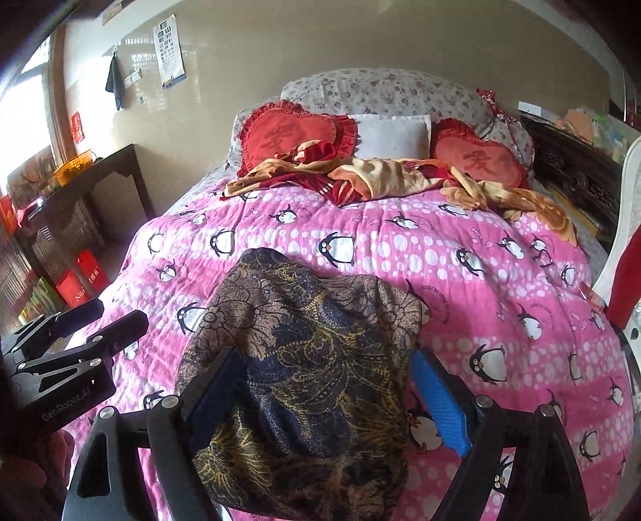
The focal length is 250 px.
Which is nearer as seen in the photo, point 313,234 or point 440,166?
point 313,234

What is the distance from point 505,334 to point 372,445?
0.678ft

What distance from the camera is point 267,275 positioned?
0.925 feet

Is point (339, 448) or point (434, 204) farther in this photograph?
point (434, 204)

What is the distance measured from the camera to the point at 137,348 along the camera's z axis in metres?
0.264

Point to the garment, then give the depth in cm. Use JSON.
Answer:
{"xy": [305, 353], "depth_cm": 21.3}

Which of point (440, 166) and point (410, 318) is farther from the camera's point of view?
point (440, 166)

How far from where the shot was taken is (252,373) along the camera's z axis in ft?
0.694

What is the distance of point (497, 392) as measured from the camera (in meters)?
0.195

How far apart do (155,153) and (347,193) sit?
1.560m

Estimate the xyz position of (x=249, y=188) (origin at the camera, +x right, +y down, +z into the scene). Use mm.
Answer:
(-143, -188, 443)

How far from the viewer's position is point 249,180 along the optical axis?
17.26 inches

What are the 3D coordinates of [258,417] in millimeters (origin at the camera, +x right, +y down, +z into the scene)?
(-54, 113, 182)

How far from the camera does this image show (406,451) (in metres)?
0.148

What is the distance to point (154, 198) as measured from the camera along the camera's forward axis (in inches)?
56.32

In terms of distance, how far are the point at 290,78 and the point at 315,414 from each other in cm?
133.2

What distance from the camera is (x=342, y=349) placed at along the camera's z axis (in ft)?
0.670

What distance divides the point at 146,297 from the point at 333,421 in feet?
1.091
